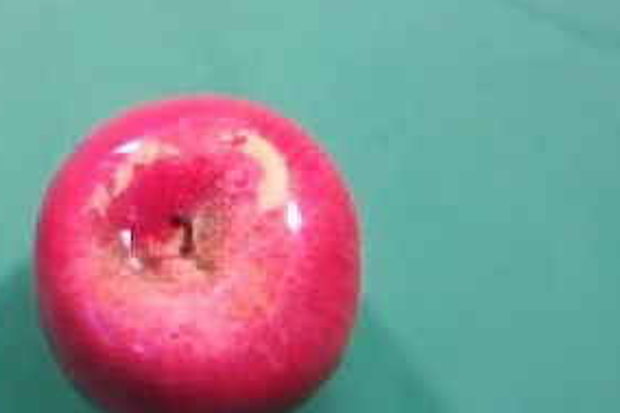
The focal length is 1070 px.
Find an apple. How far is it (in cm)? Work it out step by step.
Position in the image: (195, 267)
Opposite edges: (36, 268), (359, 268)
Size in the image = 359 − 36 = 323 px
Actual size ≈ 6.9 cm
Depth = focal length × actual size / size in the image = 1070 × 6.9 / 323 = 22.9 cm
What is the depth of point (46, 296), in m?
0.231
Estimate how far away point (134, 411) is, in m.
0.231
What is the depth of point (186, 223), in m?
0.228
